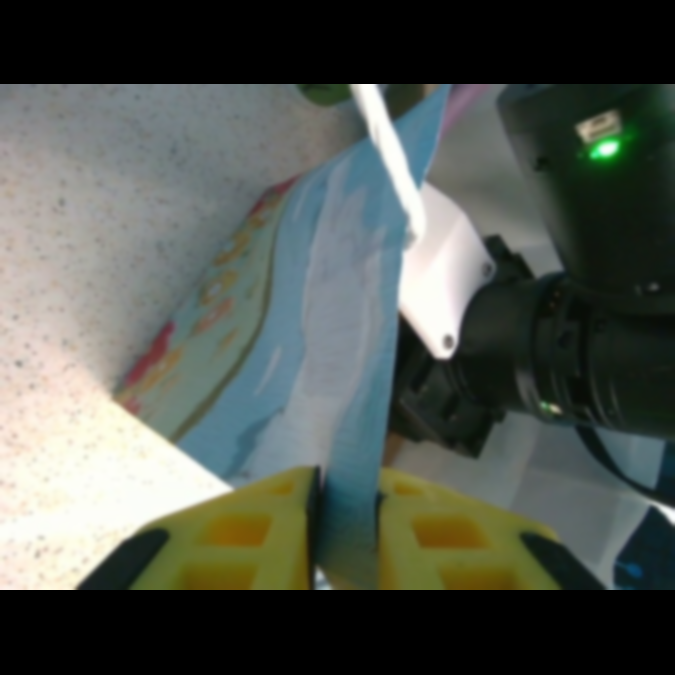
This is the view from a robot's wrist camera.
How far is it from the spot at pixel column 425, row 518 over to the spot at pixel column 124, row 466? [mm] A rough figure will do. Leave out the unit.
287
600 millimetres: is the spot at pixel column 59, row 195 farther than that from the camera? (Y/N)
N
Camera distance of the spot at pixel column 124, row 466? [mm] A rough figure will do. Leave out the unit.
293
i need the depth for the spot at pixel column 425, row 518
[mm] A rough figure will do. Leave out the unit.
69
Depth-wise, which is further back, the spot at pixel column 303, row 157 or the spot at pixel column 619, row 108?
spot at pixel column 303, row 157
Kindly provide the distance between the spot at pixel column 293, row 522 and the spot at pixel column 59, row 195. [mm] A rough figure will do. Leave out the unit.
285
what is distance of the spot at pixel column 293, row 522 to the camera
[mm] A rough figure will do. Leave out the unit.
65
